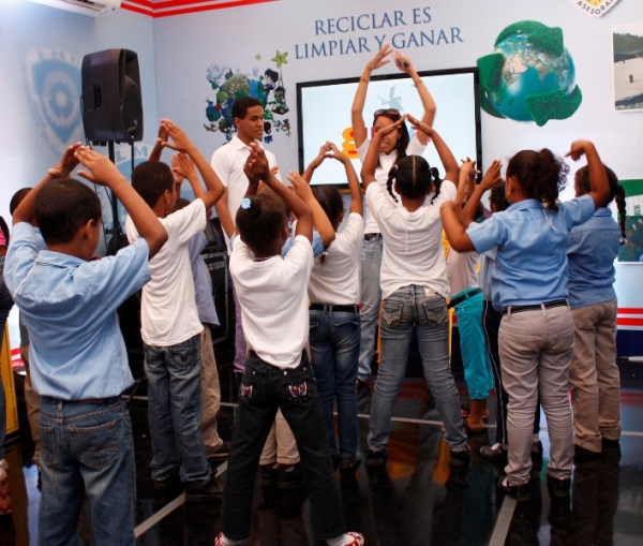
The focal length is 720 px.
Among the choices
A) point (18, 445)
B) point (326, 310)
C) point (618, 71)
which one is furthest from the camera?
point (618, 71)

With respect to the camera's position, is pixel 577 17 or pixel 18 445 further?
pixel 577 17

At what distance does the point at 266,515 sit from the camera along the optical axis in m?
2.94

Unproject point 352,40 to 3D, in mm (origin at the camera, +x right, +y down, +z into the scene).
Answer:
(253, -1924, 5996)

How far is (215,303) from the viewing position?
6.11 metres

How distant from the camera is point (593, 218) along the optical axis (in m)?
3.38

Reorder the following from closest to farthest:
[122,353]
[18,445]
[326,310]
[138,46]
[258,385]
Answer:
[122,353] < [258,385] < [326,310] < [18,445] < [138,46]

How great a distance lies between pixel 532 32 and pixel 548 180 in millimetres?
3138

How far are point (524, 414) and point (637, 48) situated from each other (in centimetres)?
347

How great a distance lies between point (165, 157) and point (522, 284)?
466 cm

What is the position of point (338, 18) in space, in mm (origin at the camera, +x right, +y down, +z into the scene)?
(138, -2109, 6020)

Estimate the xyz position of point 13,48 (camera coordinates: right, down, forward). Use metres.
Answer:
(-2.21, -1.61, 5.20)

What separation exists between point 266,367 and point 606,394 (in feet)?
6.41

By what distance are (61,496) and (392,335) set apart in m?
1.66

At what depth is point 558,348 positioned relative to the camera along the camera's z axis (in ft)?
9.30

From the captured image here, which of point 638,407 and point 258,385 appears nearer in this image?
point 258,385

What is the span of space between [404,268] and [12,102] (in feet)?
11.4

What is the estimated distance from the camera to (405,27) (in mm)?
5816

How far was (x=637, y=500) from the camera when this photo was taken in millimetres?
2965

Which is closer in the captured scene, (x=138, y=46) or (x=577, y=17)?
(x=577, y=17)

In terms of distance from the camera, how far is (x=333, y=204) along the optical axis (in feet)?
10.1

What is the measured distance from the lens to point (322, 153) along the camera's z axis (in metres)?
3.08

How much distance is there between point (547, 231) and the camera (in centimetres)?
278
